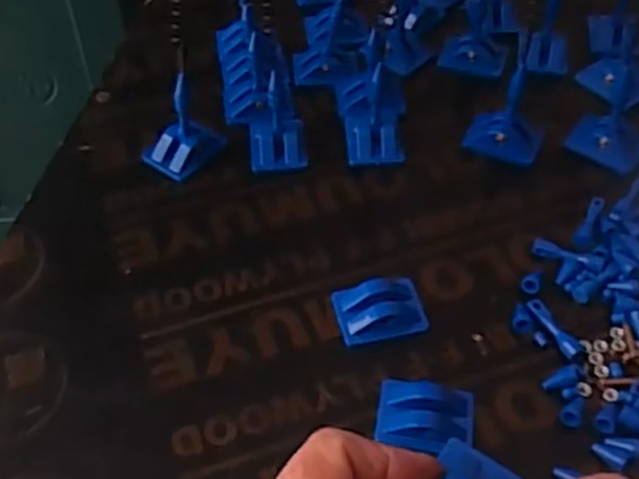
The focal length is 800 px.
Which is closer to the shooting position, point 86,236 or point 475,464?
point 475,464

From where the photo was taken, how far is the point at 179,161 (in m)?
0.48

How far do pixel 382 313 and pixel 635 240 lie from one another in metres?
0.15

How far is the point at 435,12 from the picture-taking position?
0.59m

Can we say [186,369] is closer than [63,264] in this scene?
Yes

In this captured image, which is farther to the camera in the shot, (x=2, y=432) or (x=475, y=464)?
(x=2, y=432)

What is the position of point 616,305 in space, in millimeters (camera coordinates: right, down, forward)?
(154, 34, 417)

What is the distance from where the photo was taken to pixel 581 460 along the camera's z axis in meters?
0.36

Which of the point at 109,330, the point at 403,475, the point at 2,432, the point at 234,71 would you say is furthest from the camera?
the point at 234,71

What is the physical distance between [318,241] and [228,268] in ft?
0.17

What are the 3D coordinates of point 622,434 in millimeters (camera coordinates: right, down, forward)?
(139, 89, 369)

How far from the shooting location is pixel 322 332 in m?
0.41

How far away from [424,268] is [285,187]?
0.10 m

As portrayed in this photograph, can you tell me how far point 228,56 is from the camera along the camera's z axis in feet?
1.84

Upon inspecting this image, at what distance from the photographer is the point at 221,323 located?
0.41 metres

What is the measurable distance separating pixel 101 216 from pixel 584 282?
271mm

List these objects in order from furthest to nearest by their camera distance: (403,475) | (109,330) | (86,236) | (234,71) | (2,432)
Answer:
(234,71) → (86,236) → (109,330) → (2,432) → (403,475)

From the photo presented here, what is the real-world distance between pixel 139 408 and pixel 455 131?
0.27 m

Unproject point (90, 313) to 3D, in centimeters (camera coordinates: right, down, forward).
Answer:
(-12.0, 3.9, 41.6)

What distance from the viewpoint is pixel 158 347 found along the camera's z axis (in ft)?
1.32

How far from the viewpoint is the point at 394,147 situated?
1.614 feet

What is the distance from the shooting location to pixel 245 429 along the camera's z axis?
375 millimetres

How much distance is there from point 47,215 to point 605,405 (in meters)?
0.32
